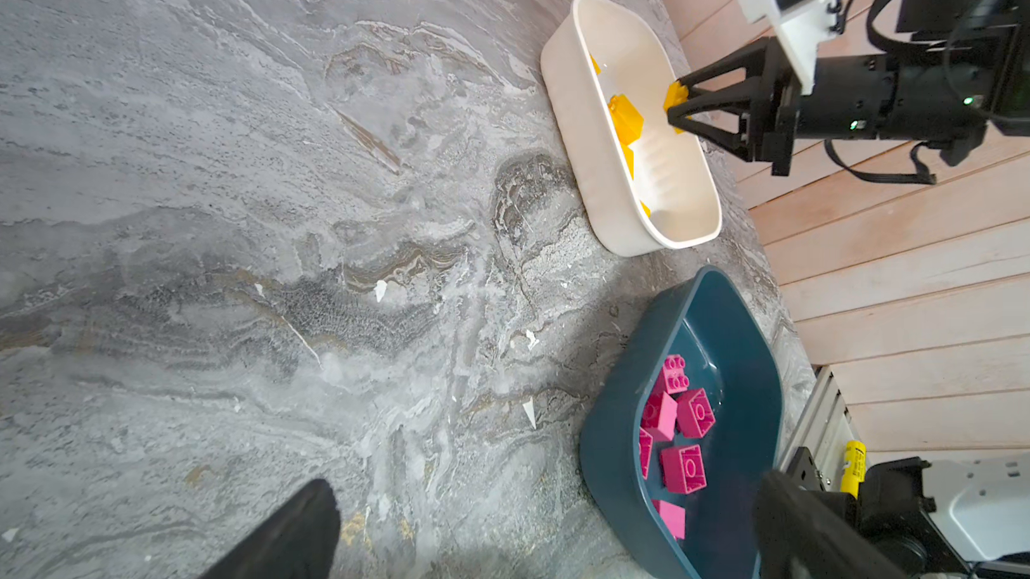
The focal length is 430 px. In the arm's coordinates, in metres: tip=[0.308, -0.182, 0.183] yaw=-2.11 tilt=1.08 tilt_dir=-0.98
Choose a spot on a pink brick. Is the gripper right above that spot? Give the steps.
Pink brick: pixel (693, 412)
Spot straight below the gripper: (327, 491)
Offset right in the image ~ 0.292 m
Offset up in the image ~ 0.051 m
Image right, in the arm's axes = (cos(yaw), sin(yaw)) = (cos(-2.11), sin(-2.11)) = (-0.513, -0.858)
Image up, in the arm's axes = (-sin(yaw), cos(yaw)) = (0.858, -0.513)
Move = offset right * image right + offset up * image up = 0.292 * (-0.513, -0.858) + 0.051 * (0.858, -0.513) = (-0.106, -0.277) m
Goal = tip + move = (0.308, -0.182) + (-0.106, -0.277) = (0.202, -0.459) m
Distance to move = sqrt((-0.106)**2 + (-0.277)**2) = 0.297 m
Lined up (within 0.02 m)? 0.297 >= 0.02, so no
